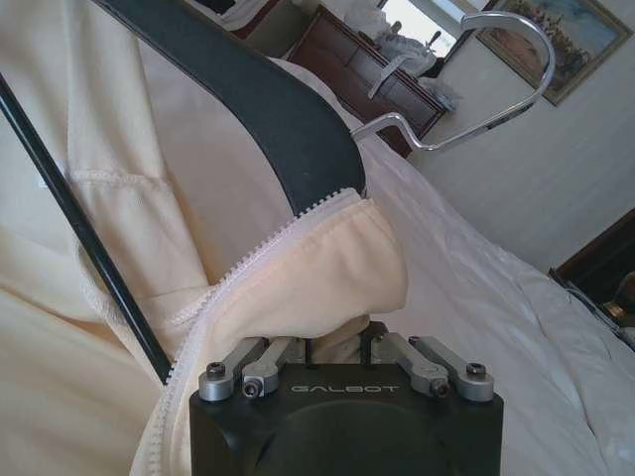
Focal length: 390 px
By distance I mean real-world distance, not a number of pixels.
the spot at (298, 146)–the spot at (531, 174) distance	3488 mm
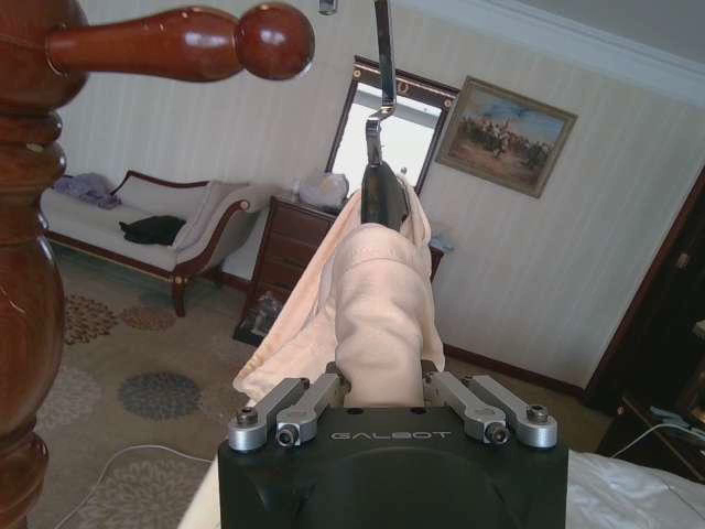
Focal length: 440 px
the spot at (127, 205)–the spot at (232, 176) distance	810 mm
